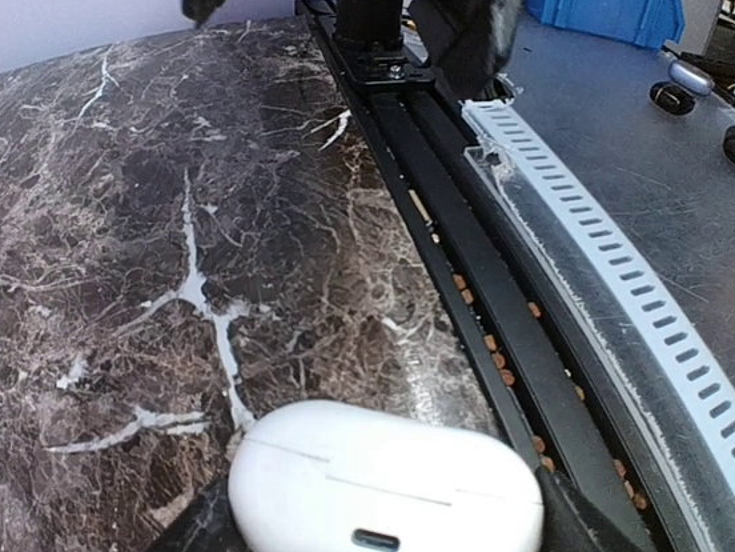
Which one is less deep in the scene, the spot at pixel column 629, row 159 or the spot at pixel column 488, row 295?

the spot at pixel column 488, row 295

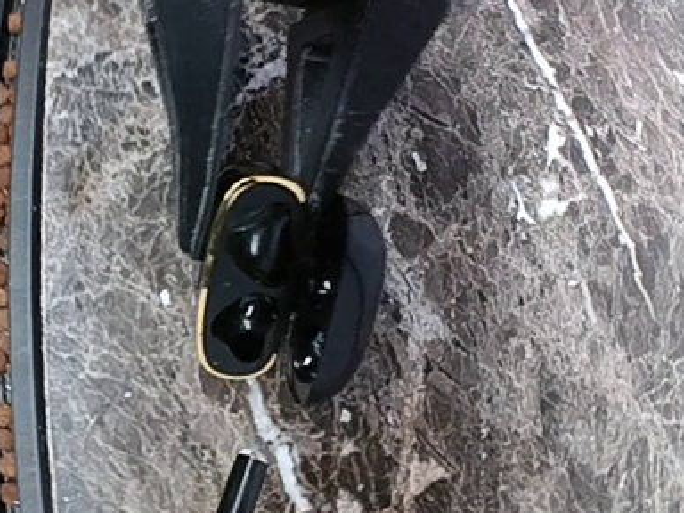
Which one is less deep in the scene, the spot at pixel column 658, row 389 or the spot at pixel column 353, row 399?

the spot at pixel column 353, row 399

